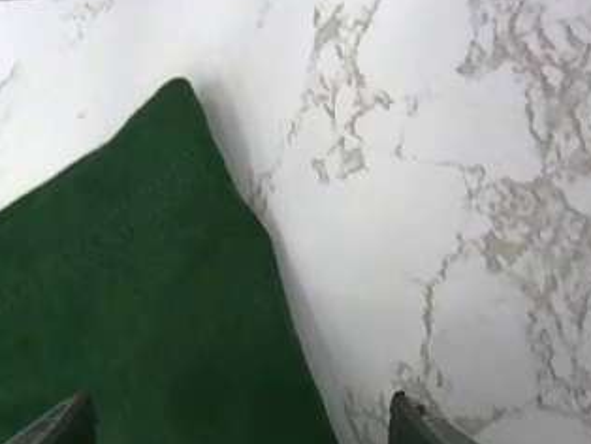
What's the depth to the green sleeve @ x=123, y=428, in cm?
The camera is 17.2 cm from the green sleeve @ x=123, y=428.

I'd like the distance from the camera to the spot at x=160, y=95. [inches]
It's about 7.2 in away.

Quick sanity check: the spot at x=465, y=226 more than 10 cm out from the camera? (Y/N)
Y.

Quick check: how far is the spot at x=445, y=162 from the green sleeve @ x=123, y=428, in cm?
Somewhere around 9.6 cm.

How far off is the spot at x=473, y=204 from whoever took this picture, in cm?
It's about 15.7 cm away.

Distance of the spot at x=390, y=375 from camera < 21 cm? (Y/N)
Y.

